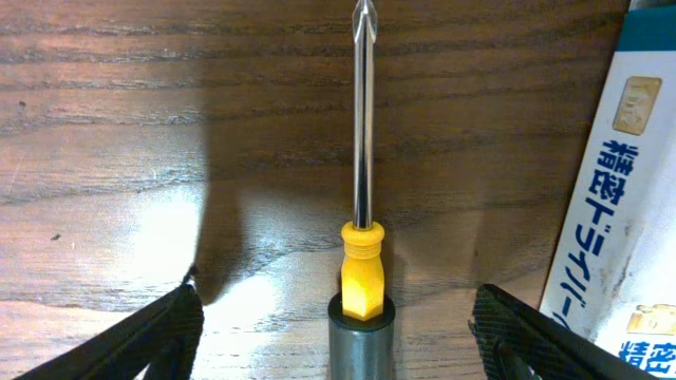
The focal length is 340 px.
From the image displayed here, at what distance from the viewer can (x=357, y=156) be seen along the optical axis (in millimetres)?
87

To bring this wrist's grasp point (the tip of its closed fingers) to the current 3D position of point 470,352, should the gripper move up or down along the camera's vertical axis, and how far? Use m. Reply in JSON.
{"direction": "down", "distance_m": 0.019}

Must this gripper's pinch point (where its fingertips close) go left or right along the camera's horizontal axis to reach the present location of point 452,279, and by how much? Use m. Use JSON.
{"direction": "right", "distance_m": 0.035}

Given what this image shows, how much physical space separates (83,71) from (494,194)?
10.6cm

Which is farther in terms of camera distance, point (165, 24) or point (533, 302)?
point (533, 302)

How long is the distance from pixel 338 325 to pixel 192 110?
2.56 inches

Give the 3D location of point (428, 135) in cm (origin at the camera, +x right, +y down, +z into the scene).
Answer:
(2.3, -1.3, 8.6)

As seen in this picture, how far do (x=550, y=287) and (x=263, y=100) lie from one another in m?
0.10

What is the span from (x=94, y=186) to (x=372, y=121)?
0.07 m

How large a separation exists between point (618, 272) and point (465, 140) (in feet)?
0.15

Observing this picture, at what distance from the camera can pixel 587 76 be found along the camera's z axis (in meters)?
0.08

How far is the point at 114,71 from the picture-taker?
0.08 metres

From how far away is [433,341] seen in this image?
109mm

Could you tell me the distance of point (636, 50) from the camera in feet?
0.24

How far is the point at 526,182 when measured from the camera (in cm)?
9.1

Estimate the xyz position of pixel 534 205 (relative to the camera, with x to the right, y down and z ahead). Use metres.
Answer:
(0.055, 0.005, 0.093)

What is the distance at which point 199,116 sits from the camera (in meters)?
0.08

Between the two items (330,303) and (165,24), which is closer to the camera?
(165,24)

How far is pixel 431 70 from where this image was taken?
80 mm

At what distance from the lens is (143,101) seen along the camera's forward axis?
0.08 m

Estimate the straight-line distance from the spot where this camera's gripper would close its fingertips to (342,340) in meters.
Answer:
0.008

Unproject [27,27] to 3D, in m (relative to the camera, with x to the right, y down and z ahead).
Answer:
(-0.068, -0.035, 0.075)

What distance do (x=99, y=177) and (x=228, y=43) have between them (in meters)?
0.05

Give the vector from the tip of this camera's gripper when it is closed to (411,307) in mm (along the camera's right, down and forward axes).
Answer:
(24, 2, 10)
